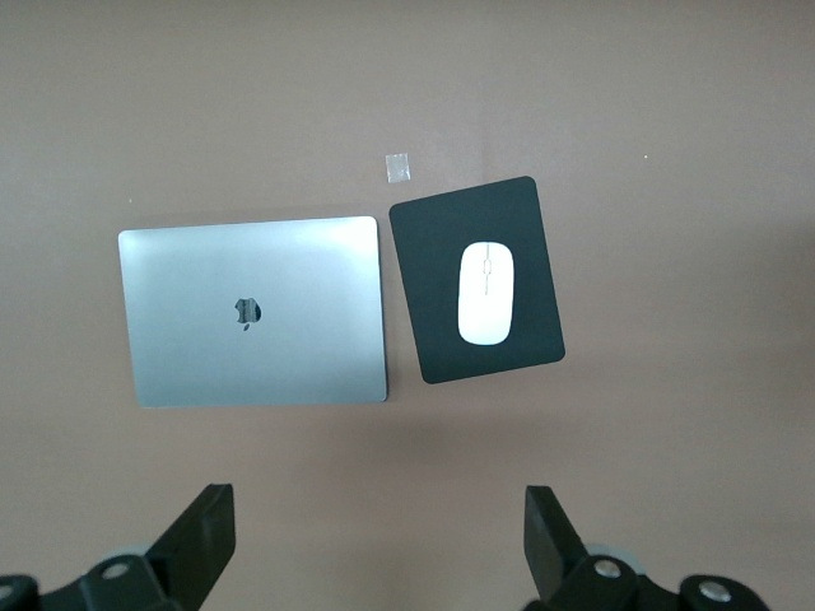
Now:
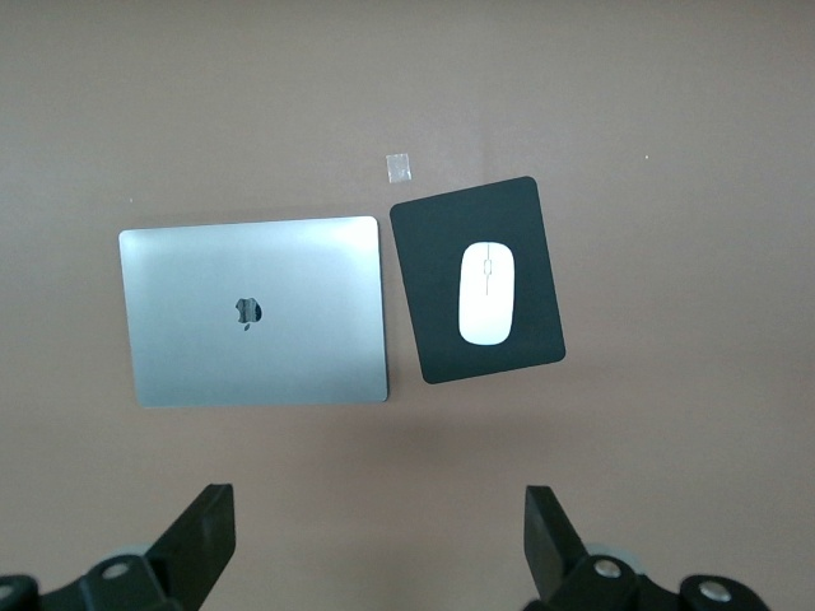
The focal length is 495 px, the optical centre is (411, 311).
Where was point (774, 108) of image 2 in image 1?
[774, 108]
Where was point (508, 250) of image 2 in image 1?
[508, 250]
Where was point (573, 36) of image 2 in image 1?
[572, 35]
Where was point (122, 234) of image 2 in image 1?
[122, 235]
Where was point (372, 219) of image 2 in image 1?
[371, 219]
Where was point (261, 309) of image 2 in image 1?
[261, 310]
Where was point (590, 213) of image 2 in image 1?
[589, 212]
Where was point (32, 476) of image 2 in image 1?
[32, 477]
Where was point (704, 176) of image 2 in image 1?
[704, 175]
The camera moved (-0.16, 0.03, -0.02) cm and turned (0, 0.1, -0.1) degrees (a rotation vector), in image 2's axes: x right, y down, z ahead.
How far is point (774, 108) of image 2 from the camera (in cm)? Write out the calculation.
In image 1: (774, 108)
Lens distortion: small
With the camera's turn undone = (774, 108) rotated by (0, -0.1, 0.1) degrees = (773, 109)
Disparity in x = 773 - 774 = -1 px, too small to triangulate
Estimated depth: about 50.5 cm
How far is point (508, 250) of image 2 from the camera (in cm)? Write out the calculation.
In image 1: (508, 250)
Lens distortion: small
With the camera's turn undone = (508, 250) rotated by (0, -0.1, 0.1) degrees = (507, 250)
Disparity in x = 507 - 508 = -1 px, too small to triangulate
Estimated depth: about 54.3 cm
